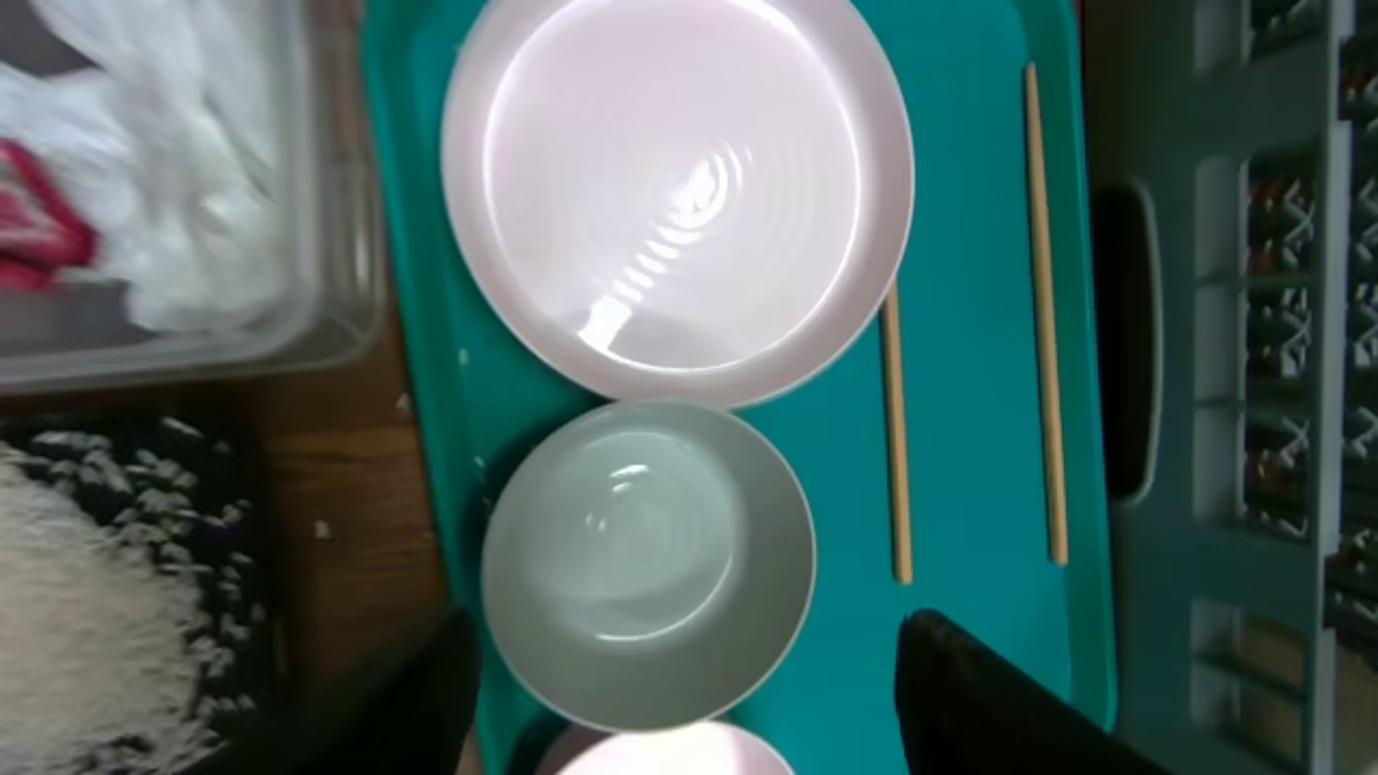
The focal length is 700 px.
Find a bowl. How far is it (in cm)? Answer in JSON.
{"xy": [649, 541], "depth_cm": 29.2}
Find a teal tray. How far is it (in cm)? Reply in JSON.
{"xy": [496, 399], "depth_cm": 27.7}
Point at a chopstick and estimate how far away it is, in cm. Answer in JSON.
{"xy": [1056, 466], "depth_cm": 34.2}
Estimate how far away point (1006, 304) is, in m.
0.332
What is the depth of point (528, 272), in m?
0.272
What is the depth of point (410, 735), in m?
0.074
